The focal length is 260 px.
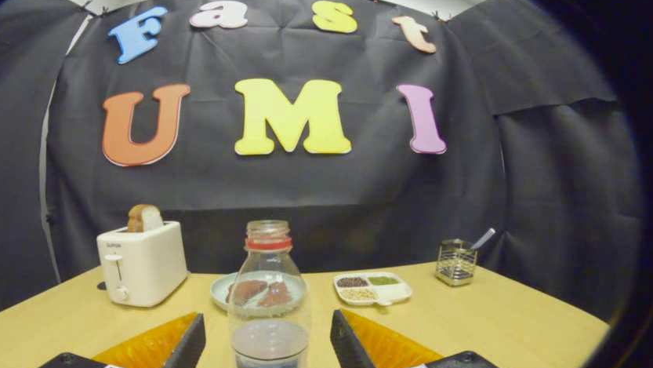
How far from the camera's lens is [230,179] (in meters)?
0.682

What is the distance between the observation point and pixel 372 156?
0.793 metres

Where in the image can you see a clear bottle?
(268, 336)

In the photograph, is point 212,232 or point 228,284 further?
point 212,232

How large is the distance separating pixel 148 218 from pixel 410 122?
33.48 inches

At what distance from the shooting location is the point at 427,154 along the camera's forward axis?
856mm

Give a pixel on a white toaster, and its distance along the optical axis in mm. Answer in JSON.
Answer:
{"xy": [141, 264], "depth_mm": 343}

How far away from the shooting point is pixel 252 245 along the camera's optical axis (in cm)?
14.8

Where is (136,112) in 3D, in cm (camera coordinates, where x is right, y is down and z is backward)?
(-59.3, -30.3, -64.9)

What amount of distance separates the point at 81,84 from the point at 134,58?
245 mm

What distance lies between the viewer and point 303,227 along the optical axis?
0.707 m

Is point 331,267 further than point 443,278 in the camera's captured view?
Yes

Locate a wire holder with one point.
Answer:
[455, 261]

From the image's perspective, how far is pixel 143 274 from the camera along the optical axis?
343 millimetres

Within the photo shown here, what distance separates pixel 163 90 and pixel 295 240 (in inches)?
27.85

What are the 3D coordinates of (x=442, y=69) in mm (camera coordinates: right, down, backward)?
(551, -599, -961)

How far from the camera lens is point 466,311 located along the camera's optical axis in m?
0.356

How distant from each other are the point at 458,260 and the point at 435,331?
0.250 m

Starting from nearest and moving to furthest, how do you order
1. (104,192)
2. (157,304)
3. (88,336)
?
(88,336)
(157,304)
(104,192)

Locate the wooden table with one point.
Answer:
(495,327)

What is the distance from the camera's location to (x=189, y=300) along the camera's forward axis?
0.399m
